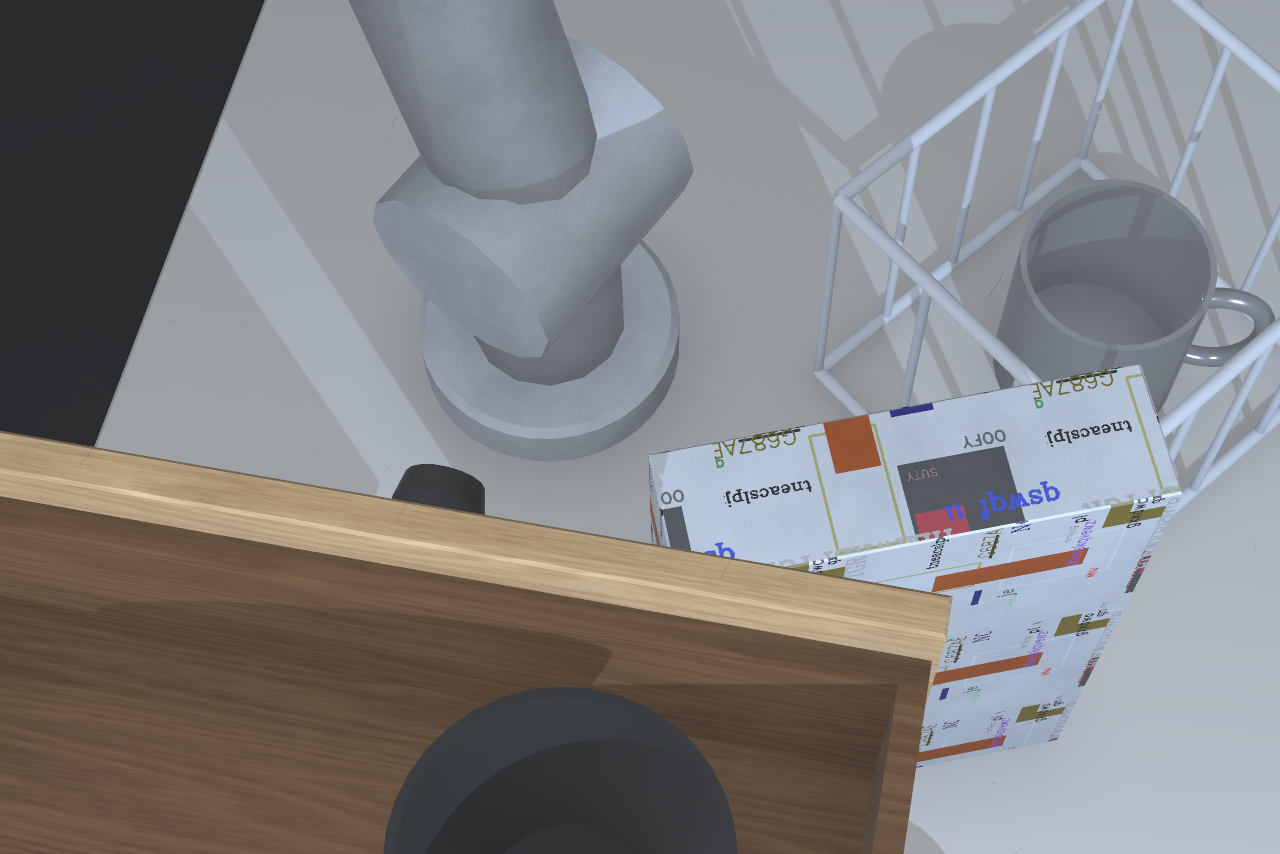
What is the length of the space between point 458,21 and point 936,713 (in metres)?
0.361

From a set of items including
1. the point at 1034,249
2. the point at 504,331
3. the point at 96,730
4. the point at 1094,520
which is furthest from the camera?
the point at 1034,249

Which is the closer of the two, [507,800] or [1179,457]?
[507,800]

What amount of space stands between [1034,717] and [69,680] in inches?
18.96

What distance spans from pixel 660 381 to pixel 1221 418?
11.11 inches

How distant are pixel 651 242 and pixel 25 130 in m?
1.293

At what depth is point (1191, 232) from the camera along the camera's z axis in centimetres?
106.2

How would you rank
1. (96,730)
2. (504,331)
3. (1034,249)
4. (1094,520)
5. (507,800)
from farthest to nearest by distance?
(1034,249)
(504,331)
(1094,520)
(96,730)
(507,800)

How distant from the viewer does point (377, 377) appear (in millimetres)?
1144

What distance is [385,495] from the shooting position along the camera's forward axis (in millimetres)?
1117

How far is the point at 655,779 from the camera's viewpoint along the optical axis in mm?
620

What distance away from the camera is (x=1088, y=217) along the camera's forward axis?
109.3 centimetres

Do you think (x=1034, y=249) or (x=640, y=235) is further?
(x=1034, y=249)

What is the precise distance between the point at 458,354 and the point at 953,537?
15.33 inches

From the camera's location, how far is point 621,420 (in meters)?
1.101

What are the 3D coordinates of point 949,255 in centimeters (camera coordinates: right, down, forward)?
(15.9, -8.8, 115.3)

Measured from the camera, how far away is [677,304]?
1.123 m

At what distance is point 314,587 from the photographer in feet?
2.031

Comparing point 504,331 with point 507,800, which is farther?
point 504,331

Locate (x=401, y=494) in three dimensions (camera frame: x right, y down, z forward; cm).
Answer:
(-6.9, 2.0, 64.9)

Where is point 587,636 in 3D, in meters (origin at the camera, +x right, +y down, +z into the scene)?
(-0.014, 0.057, 0.612)

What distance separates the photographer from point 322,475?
3.681 ft

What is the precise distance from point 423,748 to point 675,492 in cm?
15.5
